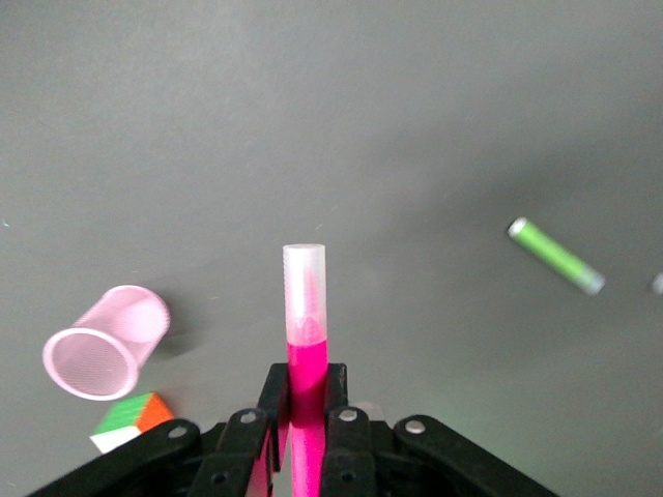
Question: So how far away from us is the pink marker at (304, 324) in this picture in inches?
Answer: I'd estimate 5.7 inches.

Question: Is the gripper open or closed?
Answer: Closed around an object

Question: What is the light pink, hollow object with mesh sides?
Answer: It is a mesh cup, like a pen holder, lying on its side.

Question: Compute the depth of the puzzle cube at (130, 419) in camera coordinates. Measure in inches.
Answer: It's 19.9 inches away.

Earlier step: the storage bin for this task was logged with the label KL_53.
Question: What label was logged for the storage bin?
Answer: KL_53

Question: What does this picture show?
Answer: A black robot gripper holds a bright pink marker over a grey surface, with a pink mesh cup, a puzzle cube and a green marker-like object lying around it.

